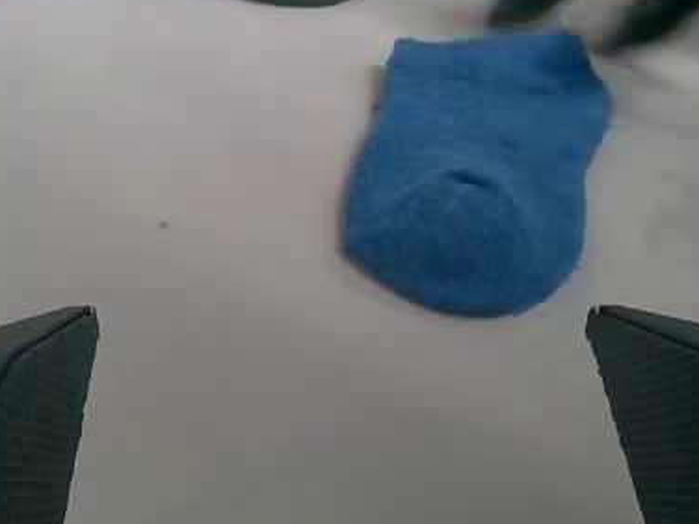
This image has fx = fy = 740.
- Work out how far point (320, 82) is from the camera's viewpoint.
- 288 mm.
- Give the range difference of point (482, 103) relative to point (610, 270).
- 59 mm.
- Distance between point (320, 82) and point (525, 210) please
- 108 mm.
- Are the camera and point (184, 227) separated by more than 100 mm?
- Yes.
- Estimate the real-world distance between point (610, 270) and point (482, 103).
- 90 mm.
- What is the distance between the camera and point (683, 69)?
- 344 mm.
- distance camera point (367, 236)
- 208 mm.
